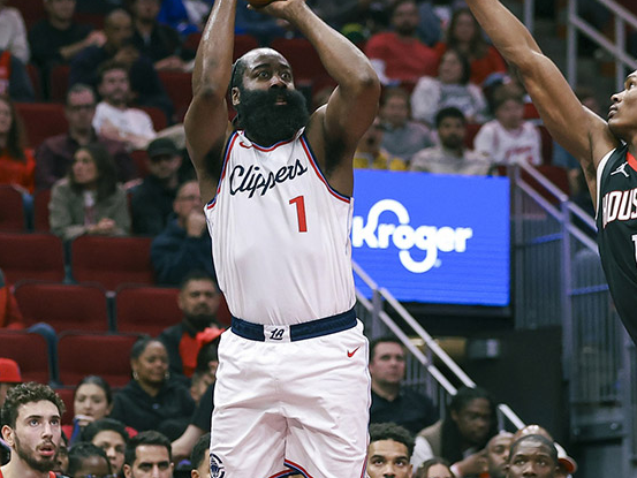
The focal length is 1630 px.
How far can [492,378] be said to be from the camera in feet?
39.1

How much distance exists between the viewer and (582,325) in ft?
38.8

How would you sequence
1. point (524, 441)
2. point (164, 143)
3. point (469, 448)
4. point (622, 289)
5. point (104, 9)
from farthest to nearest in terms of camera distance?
point (104, 9) → point (164, 143) → point (469, 448) → point (524, 441) → point (622, 289)

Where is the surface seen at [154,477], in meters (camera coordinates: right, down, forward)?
(-0.82, 1.20, 8.20)

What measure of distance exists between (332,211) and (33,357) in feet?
17.2

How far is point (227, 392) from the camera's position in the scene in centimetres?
560

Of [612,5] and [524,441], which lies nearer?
[524,441]

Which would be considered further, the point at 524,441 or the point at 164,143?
the point at 164,143

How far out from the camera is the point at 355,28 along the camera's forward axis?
15.0m

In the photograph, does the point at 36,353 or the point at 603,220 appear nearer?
the point at 603,220

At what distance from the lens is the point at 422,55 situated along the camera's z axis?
49.2 feet

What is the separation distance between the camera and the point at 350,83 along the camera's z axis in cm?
550

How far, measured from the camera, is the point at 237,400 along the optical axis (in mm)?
5556

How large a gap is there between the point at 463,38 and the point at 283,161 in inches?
391

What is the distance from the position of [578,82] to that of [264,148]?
10.5m

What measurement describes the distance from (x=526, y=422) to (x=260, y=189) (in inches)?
257

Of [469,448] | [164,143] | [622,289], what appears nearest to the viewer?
[622,289]

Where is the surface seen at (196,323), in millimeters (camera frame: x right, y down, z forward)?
(-805, 555, 10753)

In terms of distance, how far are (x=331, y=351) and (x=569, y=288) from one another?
6665 mm

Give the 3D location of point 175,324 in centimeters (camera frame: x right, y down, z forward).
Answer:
(-101, 60, 1147)

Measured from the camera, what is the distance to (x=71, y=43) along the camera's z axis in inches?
560

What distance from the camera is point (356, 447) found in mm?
5553

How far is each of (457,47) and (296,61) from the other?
5.28ft
